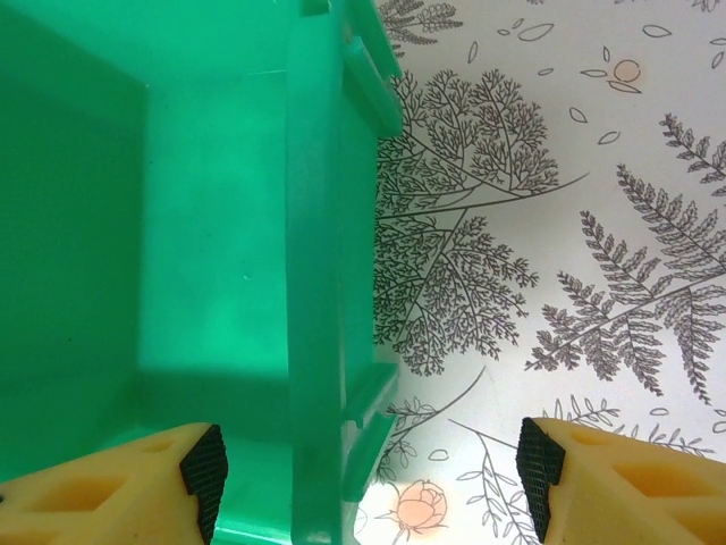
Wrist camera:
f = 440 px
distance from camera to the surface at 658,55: 5 in.
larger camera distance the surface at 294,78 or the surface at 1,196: The surface at 1,196.
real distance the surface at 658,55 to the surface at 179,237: 7 in.
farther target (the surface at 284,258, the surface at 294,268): The surface at 284,258.
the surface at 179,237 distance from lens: 7 in.
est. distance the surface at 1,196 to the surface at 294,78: 4 in.
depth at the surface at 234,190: 7 in.
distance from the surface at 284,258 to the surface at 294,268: 3 in.
